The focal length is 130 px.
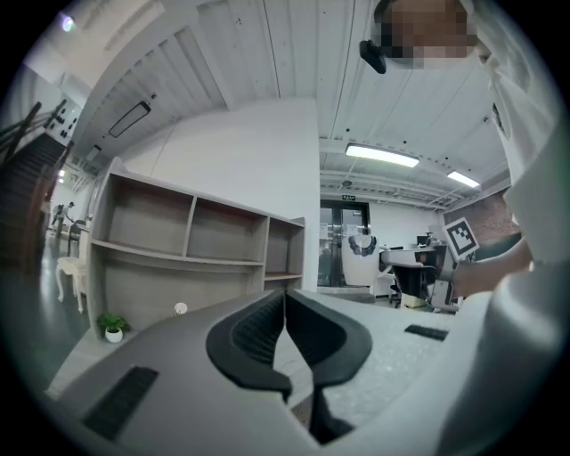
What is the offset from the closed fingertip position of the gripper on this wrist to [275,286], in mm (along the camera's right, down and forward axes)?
(-62, 293, 630)

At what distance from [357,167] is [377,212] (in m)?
1.858

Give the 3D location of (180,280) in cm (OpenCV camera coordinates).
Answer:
(-42.1, 21.9, 44.0)

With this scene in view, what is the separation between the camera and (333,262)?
3546 millimetres

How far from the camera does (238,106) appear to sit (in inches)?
50.40

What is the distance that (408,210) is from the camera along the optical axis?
11.488ft

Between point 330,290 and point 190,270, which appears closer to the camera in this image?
point 190,270

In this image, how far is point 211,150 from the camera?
1150mm

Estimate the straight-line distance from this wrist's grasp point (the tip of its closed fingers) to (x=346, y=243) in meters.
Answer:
0.187

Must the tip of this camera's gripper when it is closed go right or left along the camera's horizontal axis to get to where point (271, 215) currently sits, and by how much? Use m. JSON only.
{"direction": "left", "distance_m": 0.072}

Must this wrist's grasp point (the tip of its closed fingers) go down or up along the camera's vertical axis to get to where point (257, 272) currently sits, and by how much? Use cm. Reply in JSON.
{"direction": "down", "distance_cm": 15.3}

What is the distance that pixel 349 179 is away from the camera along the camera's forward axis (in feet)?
8.947

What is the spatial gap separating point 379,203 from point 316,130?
12.164 feet

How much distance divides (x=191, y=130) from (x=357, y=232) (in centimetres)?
432.0

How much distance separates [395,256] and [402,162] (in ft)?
7.597

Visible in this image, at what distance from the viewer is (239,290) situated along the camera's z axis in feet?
1.956

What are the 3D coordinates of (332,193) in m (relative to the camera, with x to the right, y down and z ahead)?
(1.338, -0.933, 3.589)

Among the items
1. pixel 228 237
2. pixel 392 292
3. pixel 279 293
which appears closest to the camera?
pixel 279 293

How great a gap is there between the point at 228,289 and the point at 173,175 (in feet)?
4.534

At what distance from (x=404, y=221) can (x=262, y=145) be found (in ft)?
15.400

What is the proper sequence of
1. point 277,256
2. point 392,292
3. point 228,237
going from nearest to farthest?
point 228,237
point 277,256
point 392,292

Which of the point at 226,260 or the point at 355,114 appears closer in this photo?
the point at 226,260

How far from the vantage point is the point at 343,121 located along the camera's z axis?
5.110ft

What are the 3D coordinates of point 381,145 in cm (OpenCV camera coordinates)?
(172.0, -144.9, 186.8)

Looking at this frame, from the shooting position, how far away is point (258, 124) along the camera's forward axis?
1176 mm

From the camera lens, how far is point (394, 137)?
159.9cm

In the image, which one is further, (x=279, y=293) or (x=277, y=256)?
(x=277, y=256)
